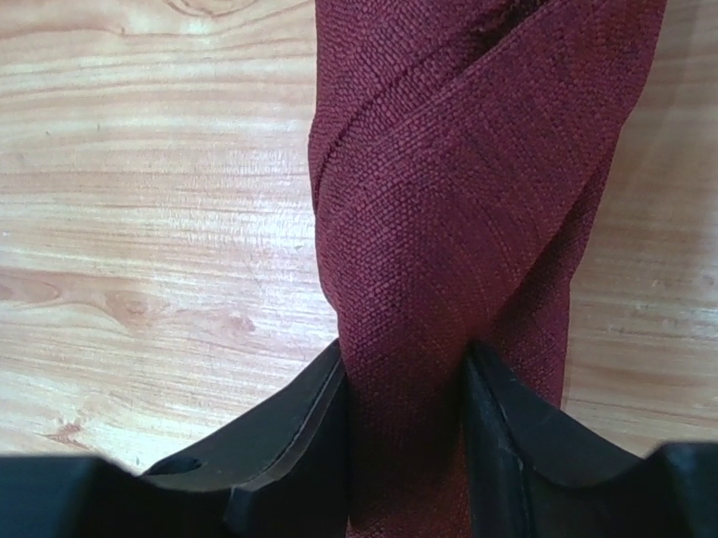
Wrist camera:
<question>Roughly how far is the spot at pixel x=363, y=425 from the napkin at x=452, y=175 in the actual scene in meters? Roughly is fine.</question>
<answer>Approximately 0.05 m.</answer>
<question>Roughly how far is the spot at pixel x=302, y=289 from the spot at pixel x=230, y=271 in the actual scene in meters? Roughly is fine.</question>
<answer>Approximately 0.03 m.</answer>
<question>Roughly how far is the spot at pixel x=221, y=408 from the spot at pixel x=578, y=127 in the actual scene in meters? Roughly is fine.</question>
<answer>Approximately 0.15 m.</answer>
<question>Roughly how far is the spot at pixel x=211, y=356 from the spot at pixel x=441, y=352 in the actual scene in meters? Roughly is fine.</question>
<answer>Approximately 0.11 m.</answer>
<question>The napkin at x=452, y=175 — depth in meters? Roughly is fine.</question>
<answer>Approximately 0.11 m.</answer>
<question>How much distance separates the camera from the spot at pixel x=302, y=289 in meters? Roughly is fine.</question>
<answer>Approximately 0.18 m.</answer>
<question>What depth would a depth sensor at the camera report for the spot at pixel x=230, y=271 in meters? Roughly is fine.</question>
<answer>Approximately 0.19 m.</answer>
